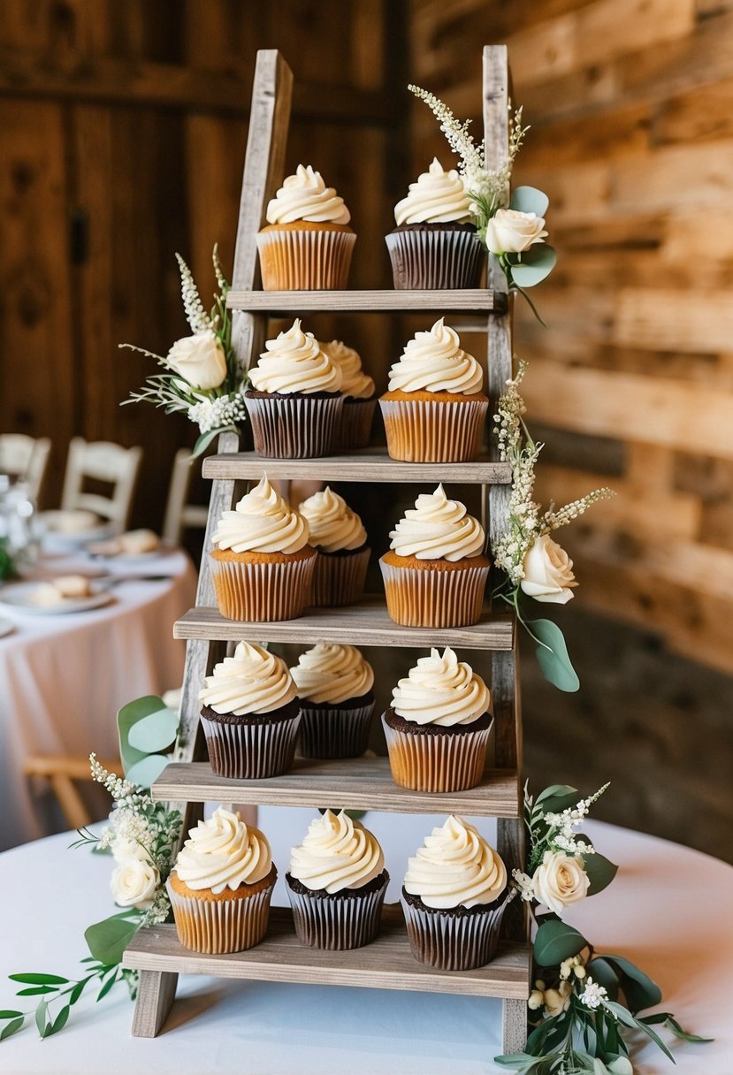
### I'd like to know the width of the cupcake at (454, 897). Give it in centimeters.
My estimate is 6.9 cm.

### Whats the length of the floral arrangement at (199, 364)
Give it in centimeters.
Probably 14.9 cm.

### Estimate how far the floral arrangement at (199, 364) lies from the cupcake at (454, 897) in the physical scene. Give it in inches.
roughly 16.0 in

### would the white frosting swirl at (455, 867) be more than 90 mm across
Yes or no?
no

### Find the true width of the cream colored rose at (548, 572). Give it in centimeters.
Approximately 3.5 cm.

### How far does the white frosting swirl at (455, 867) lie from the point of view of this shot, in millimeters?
Roughly 1129 mm from the viewpoint.

